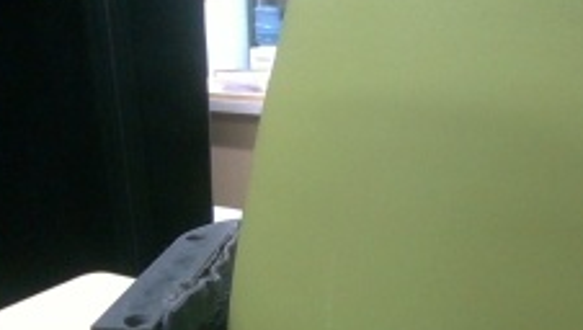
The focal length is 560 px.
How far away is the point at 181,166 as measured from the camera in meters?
1.65

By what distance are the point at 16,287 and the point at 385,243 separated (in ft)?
5.62

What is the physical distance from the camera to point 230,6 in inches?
189.45

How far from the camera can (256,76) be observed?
2191 millimetres

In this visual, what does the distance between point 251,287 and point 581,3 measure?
5.2 cm

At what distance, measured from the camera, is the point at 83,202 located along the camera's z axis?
170.1 cm

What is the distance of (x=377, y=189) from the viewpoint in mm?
62

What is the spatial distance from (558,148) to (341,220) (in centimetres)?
2.6

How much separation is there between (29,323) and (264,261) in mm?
637

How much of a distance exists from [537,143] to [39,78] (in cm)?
166.3

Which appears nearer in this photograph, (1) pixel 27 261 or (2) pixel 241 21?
(1) pixel 27 261

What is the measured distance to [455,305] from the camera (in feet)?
0.19

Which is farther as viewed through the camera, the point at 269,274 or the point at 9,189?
the point at 9,189

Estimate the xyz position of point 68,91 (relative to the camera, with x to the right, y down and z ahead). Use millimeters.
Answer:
(-582, -191, 1631)

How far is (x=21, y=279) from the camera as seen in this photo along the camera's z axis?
1.59m

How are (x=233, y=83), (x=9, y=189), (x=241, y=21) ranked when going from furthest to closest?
(x=241, y=21) → (x=233, y=83) → (x=9, y=189)

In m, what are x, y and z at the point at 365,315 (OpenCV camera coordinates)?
(0.008, 0.017, 0.061)

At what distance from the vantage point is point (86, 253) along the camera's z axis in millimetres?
1726

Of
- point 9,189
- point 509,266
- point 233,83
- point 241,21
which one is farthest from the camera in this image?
point 241,21

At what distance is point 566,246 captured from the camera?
5.7 cm

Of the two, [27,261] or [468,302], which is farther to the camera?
[27,261]

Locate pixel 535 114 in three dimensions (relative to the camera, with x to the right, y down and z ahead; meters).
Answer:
(0.027, -0.006, 0.060)
